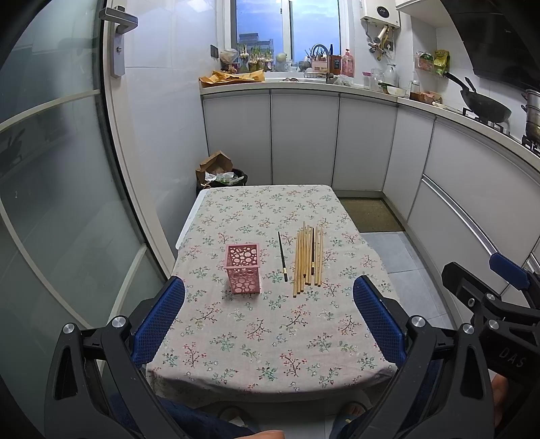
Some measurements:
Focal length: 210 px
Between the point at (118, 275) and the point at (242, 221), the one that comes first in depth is the point at (118, 275).
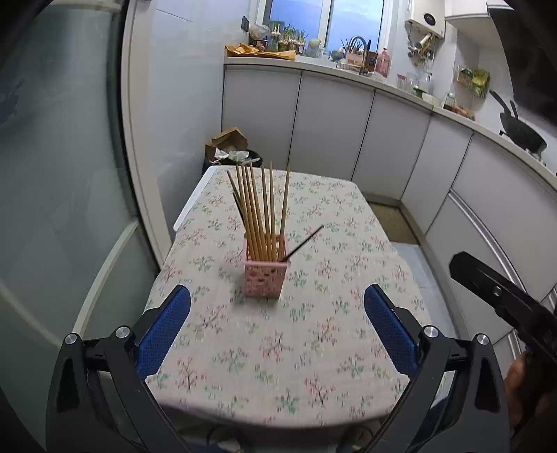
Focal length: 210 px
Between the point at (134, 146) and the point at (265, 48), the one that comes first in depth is the point at (134, 146).
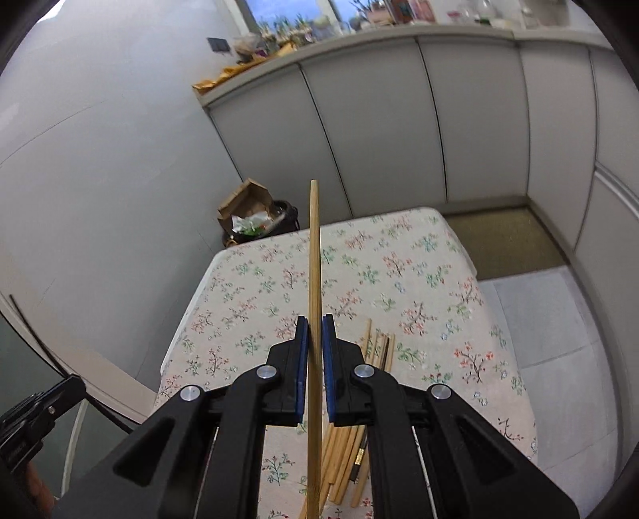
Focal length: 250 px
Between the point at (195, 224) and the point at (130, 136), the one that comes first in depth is the point at (130, 136).
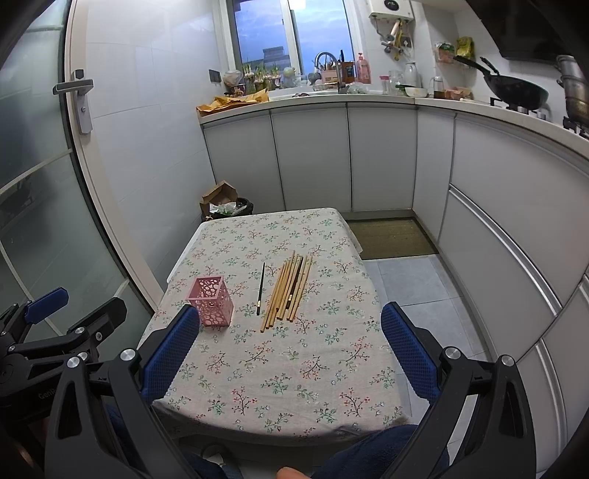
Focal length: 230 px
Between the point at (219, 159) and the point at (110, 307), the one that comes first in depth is the point at (110, 307).
